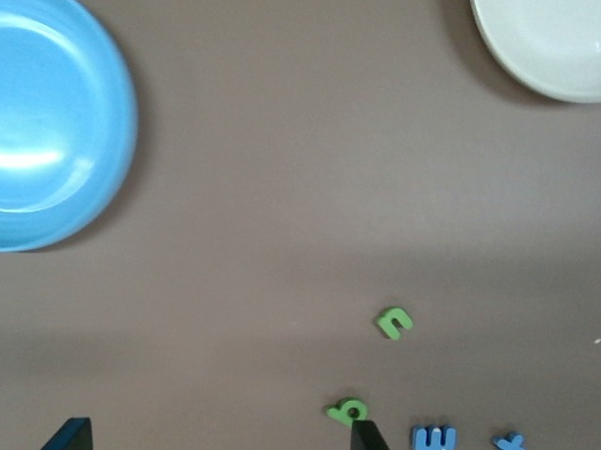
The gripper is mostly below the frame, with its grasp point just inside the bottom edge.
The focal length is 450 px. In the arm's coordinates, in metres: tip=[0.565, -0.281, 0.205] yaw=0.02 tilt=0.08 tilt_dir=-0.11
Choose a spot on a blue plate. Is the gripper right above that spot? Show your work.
Blue plate: at (7, 97)
Spot straight below the gripper: (218, 328)
Offset right in the picture ≈ -0.153 m
Offset up in the picture ≈ 0.185 m
Picture right, in the arm's axes = (cos(yaw), sin(yaw)) = (cos(0.02), sin(0.02)) = (1.000, 0.020)
Picture up, in the arm's axes = (-sin(yaw), cos(yaw)) = (-0.020, 1.000)
Move = offset right × picture right + offset up × picture up = -0.153 × (1.000, 0.020) + 0.185 × (-0.020, 1.000) = (-0.157, 0.182) m
Target = tip + move = (0.565, -0.281) + (-0.157, 0.182) = (0.408, -0.099) m
Distance to move = √((-0.157)² + 0.182²) = 0.240 m
Lined up (within 0.02 m)? 0.240 ≥ 0.02, so no
